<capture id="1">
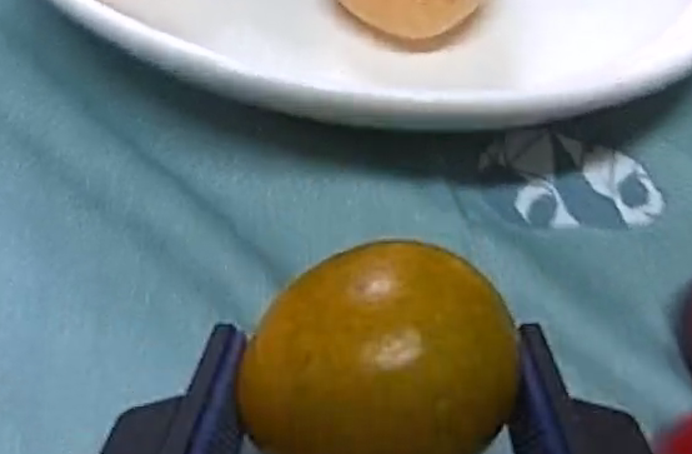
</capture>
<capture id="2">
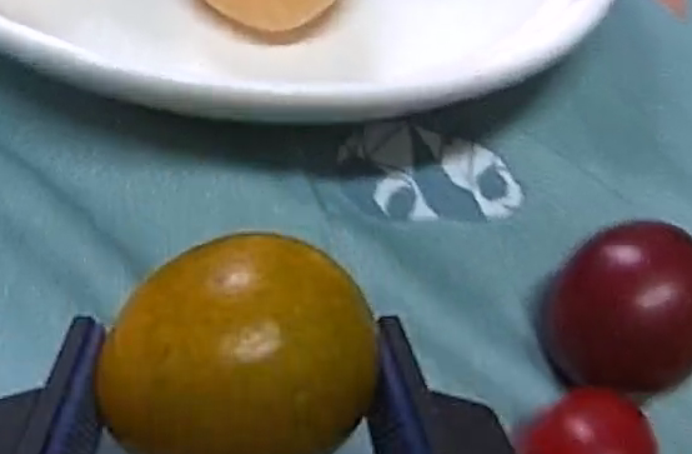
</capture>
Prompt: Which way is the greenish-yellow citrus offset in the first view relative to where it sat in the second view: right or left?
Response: right

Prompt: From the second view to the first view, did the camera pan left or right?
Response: left

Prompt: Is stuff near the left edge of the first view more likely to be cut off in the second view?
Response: yes

